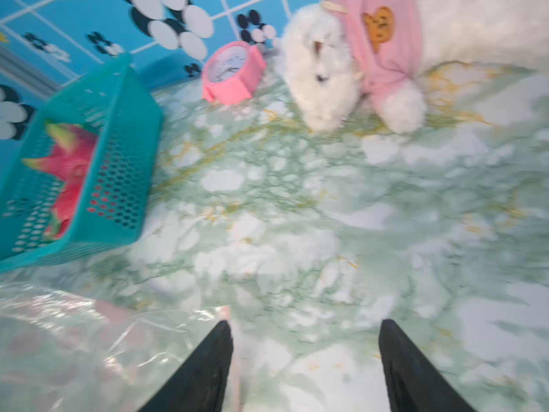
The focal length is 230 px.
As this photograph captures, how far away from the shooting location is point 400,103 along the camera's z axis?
248mm

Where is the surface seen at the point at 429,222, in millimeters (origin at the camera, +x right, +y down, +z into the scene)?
(162, 16, 224)

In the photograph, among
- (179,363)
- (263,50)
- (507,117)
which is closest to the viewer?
(507,117)

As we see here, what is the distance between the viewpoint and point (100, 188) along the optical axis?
35.9cm

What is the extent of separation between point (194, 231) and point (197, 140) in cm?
16.7

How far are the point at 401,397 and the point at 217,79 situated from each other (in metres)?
0.47

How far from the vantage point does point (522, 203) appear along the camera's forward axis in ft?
0.64

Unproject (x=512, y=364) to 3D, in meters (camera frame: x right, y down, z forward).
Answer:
(0.189, 0.118, 0.164)

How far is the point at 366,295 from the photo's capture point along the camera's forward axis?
8.91 inches

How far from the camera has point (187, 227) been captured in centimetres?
36.4

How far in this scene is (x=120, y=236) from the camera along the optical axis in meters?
0.37

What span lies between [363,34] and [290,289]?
273 mm

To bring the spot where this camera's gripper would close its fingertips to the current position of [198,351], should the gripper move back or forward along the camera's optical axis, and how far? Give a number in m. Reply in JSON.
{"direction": "back", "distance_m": 0.020}

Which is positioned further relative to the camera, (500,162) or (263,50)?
(263,50)

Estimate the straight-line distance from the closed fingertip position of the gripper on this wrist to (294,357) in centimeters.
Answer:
16.9

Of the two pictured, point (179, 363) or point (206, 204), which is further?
point (206, 204)

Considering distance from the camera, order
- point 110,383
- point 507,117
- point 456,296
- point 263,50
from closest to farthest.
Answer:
point 456,296
point 507,117
point 110,383
point 263,50

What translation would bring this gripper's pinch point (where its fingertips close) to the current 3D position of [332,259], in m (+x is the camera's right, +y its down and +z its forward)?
(0.055, 0.007, 0.158)

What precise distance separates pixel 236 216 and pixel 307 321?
15.9 cm

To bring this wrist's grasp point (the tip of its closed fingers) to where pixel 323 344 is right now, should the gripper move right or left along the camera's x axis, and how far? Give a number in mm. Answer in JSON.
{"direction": "right", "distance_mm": 38}

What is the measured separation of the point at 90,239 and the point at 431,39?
475 millimetres

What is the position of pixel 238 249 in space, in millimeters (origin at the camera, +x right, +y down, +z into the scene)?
(-44, 53, 310)

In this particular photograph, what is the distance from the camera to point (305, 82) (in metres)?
0.28

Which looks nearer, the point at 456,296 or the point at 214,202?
the point at 456,296

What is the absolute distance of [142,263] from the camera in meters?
0.38

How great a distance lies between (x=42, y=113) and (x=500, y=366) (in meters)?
0.81

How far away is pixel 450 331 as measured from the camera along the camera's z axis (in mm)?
188
